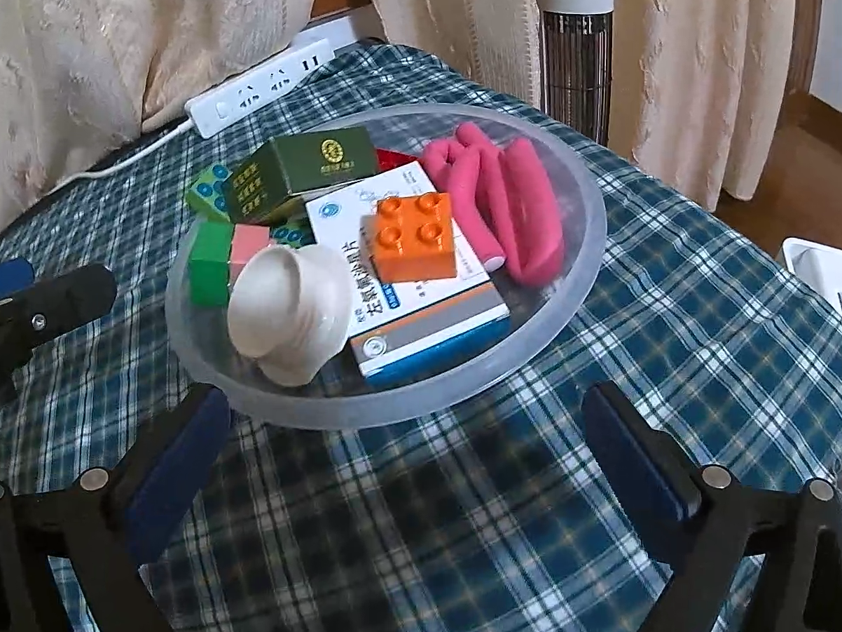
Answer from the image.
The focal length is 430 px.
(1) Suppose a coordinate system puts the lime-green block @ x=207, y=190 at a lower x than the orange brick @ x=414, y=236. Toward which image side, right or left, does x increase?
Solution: Right
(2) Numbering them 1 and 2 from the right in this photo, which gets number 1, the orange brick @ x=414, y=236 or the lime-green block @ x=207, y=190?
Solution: The orange brick
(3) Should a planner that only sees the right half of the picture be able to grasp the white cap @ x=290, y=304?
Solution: No
